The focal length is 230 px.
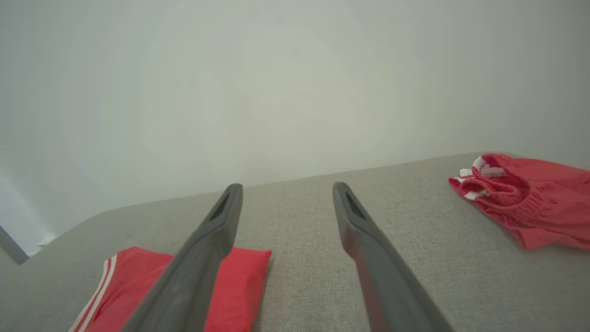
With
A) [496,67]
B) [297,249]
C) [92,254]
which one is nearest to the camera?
[297,249]

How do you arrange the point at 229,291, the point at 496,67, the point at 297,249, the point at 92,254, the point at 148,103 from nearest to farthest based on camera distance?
1. the point at 229,291
2. the point at 297,249
3. the point at 92,254
4. the point at 496,67
5. the point at 148,103

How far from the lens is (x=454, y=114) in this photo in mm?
554

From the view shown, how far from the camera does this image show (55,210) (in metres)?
0.88

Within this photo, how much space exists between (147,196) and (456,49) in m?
0.99

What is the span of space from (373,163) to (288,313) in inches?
19.92

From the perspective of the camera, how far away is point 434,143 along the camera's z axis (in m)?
0.59

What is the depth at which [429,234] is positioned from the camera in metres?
0.26

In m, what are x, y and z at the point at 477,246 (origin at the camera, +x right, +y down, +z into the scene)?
(0.194, 0.067, 0.235)

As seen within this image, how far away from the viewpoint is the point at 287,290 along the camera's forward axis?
0.24 metres

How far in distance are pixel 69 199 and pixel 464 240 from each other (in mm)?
1224

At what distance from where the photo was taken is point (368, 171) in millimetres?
454

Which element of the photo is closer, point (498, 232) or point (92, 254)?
point (498, 232)

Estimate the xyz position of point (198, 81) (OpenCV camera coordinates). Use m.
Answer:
(-0.260, -0.273, 0.602)

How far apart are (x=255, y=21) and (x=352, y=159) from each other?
1.380 feet

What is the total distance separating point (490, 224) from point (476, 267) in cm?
7.3

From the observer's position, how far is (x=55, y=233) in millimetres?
941

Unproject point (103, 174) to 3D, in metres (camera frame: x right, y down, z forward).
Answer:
(-0.672, -0.032, 0.771)

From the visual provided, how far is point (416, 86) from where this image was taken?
21.30 inches

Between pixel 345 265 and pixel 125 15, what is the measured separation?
778mm

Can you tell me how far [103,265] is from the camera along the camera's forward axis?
13.89 inches

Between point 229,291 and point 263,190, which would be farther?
point 263,190

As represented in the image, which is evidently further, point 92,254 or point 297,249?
point 92,254
